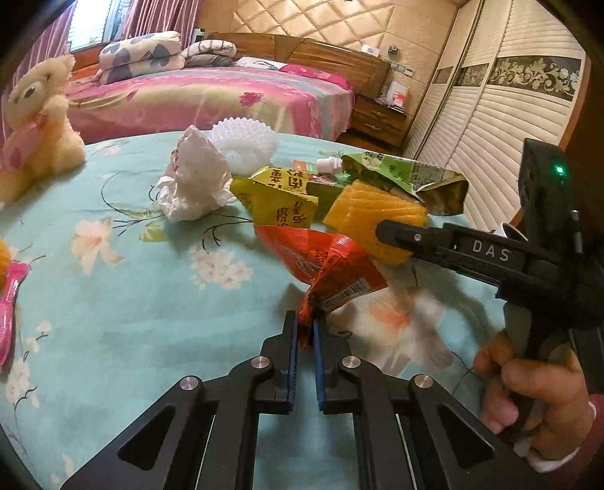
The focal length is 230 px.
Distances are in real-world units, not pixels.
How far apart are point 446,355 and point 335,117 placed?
1.259 m

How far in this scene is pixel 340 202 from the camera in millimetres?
171

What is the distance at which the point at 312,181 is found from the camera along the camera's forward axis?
0.193m

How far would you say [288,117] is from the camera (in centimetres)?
57.4

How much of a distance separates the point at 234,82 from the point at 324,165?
69.2cm

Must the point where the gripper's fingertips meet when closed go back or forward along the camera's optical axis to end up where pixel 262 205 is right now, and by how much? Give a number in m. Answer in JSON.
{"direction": "forward", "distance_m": 0.036}

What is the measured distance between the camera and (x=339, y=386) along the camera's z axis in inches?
2.70

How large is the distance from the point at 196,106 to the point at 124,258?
641mm

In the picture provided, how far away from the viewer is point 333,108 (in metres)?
1.026

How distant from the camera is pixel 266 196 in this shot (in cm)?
16.1

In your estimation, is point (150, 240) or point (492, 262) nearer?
point (492, 262)

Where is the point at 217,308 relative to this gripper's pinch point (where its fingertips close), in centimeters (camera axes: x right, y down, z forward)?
(-5.3, -0.4, 0.2)

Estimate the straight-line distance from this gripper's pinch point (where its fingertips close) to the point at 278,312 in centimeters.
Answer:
2.1

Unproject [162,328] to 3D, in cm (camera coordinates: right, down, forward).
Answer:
(-8.2, 4.0, 11.3)

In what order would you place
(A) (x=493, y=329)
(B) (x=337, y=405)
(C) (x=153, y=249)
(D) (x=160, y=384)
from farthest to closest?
(A) (x=493, y=329), (C) (x=153, y=249), (D) (x=160, y=384), (B) (x=337, y=405)

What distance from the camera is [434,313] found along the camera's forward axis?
0.173 metres

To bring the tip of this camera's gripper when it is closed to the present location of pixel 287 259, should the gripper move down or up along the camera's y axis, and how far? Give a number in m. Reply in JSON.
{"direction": "up", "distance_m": 0.034}

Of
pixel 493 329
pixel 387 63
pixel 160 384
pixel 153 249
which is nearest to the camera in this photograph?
pixel 160 384

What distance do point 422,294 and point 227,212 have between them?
18.1cm

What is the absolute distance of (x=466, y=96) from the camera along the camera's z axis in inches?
33.01

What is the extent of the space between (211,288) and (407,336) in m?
0.138

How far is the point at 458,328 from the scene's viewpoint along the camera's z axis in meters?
0.167

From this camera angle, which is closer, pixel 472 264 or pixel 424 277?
pixel 472 264

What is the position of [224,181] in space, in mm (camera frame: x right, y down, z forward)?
(-64, -60, 169)

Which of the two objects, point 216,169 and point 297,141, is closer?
point 216,169

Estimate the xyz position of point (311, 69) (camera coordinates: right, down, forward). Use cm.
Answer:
(4.2, -156.1, 149.5)

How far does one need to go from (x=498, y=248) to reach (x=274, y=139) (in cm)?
22.7
